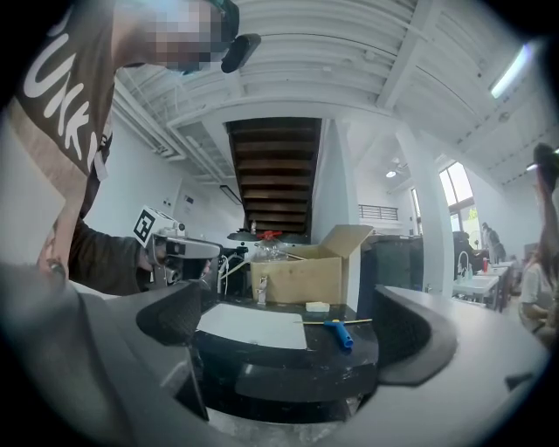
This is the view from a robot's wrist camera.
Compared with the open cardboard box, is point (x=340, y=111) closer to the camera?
no
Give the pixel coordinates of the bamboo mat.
not in this picture
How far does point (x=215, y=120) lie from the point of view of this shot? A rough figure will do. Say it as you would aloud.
one hundred thirty-three centimetres
